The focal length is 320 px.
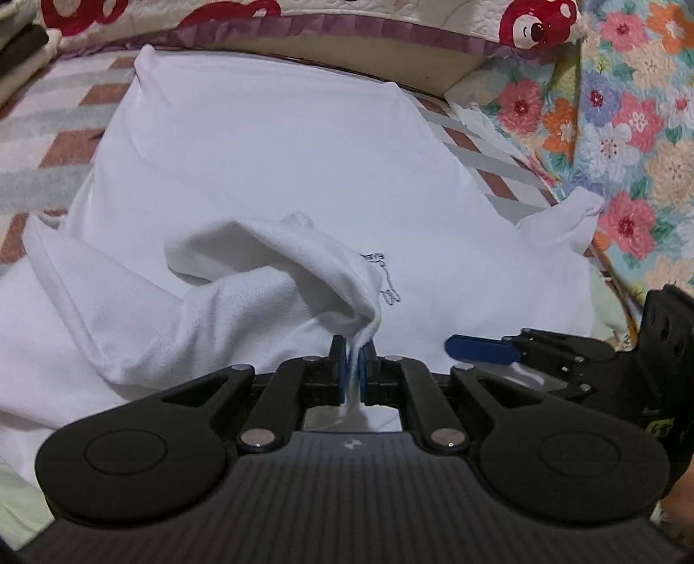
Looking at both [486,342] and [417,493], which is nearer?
[417,493]

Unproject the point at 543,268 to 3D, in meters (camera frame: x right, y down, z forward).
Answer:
(0.237, -0.005, 0.345)

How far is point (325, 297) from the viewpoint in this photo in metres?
0.153

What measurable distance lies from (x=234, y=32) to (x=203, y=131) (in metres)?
0.347

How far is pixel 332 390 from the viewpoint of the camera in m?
0.091

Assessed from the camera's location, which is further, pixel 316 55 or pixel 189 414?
pixel 316 55

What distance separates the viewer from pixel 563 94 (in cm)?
64.1

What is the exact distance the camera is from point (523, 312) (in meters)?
0.279

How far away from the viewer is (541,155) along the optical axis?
0.718 metres

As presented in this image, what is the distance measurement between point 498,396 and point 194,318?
12.3cm

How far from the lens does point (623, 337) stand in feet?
1.186

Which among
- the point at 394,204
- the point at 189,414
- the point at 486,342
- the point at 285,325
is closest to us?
the point at 189,414

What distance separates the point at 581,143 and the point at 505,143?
23.7 centimetres

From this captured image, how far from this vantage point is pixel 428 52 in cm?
57.6

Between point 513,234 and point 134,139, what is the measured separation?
45.0cm

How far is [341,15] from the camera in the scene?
475mm

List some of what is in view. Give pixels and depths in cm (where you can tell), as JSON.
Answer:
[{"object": "floral quilt", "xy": [628, 130]}, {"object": "white T-shirt", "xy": [269, 143], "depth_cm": 31.3}]

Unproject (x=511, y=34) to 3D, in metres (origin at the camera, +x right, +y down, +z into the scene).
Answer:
(0.372, -0.548, 0.523)
